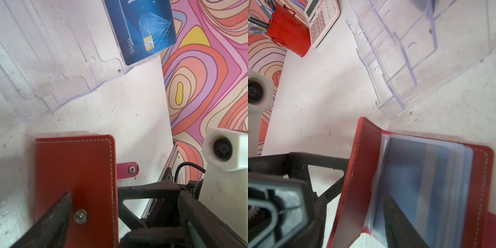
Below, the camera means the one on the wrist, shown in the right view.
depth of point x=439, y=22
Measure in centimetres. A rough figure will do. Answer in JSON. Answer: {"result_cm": 17}
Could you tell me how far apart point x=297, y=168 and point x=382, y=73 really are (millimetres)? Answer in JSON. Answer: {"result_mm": 156}
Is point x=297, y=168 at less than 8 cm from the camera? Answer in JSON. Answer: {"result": false}
